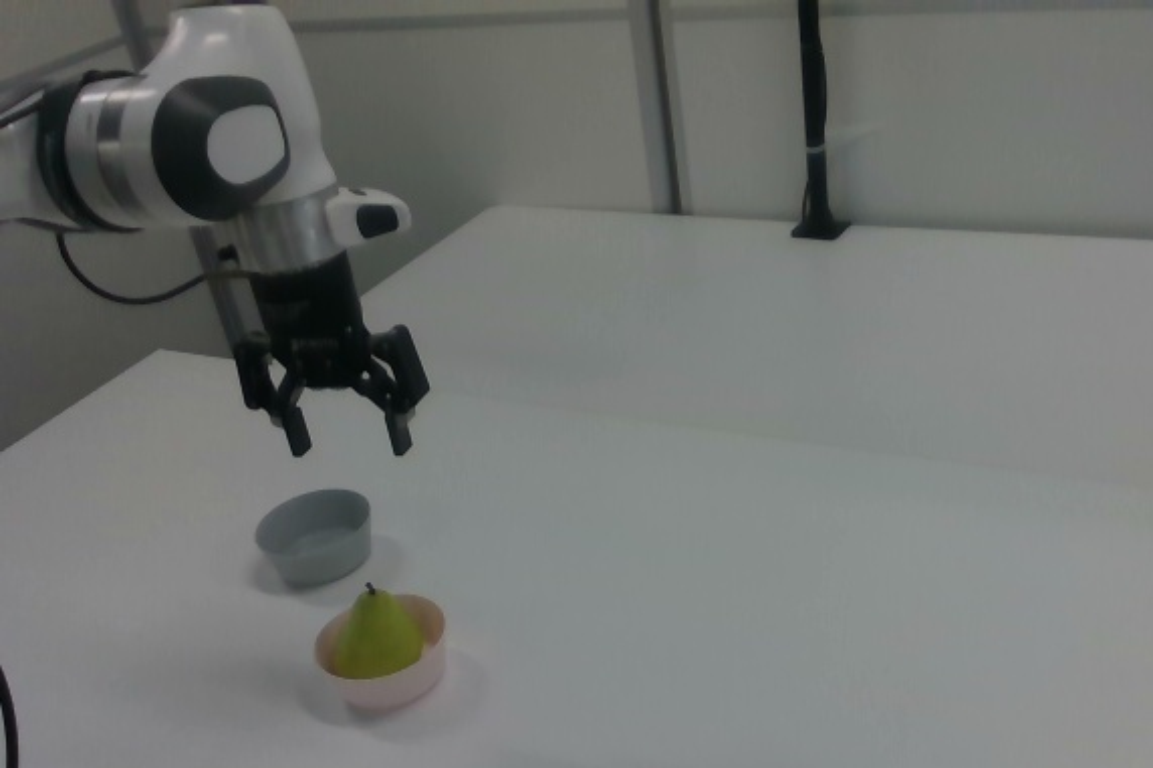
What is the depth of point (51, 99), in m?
0.801
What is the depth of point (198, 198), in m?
0.779
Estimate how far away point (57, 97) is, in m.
0.801
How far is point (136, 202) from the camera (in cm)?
78.4
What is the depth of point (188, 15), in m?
0.815
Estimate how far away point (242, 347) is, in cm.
96.7
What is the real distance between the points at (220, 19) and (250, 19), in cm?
2.0
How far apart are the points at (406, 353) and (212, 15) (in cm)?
27.2
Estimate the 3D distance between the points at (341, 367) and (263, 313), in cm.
7.0
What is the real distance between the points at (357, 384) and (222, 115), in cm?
24.0
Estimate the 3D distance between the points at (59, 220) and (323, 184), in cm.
17.8
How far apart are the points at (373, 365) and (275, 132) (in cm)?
21.2
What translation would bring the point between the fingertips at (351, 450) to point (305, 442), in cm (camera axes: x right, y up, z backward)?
-4.1, 0.7, -1.1
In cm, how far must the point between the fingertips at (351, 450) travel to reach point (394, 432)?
5.5
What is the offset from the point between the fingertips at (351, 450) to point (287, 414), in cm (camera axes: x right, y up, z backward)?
-5.0, 2.9, 1.1
